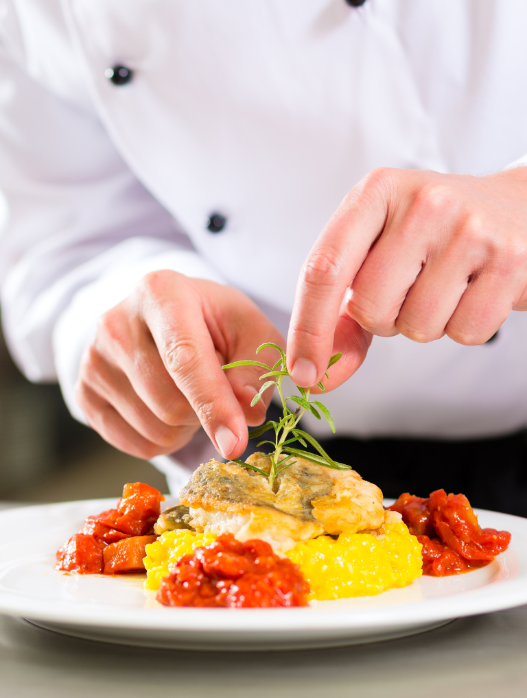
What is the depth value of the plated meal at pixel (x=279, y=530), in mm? 438mm
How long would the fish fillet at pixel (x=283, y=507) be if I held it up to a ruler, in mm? 94mm
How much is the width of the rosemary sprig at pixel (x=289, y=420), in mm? 40mm
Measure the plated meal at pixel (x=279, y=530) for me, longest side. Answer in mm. 209mm
